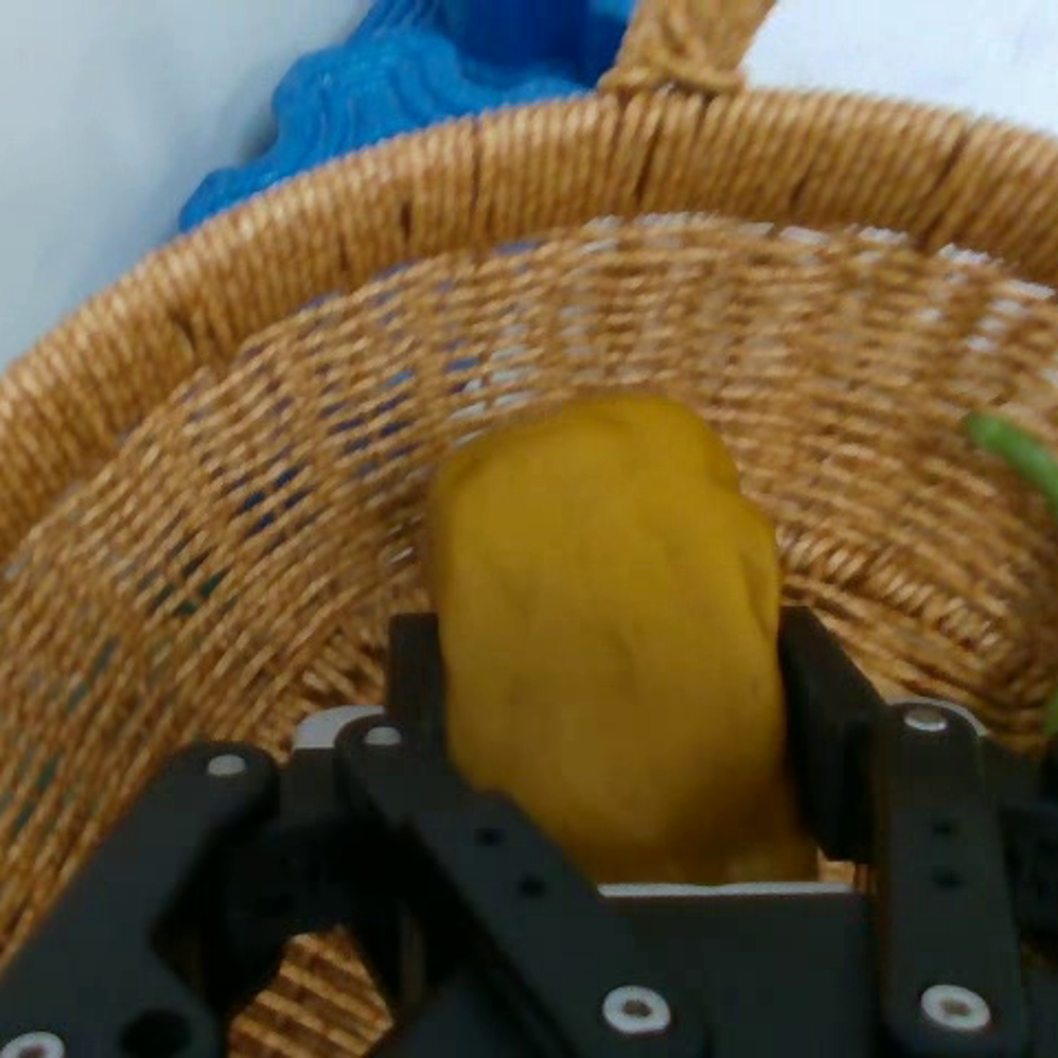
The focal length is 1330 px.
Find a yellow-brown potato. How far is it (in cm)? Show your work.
Location: (607, 598)
Edge pixels: (446, 669), (776, 626)
Apparent size = √((776 − 446)² + (669 − 626)²) = 333 px
Actual size ≈ 4.3 cm
Distance from the camera = focal length × actual size / apparent size = 1330 × 4.3 / 333 = 17.2 cm
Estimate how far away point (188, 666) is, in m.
0.240
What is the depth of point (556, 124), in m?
0.211
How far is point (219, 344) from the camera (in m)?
0.220
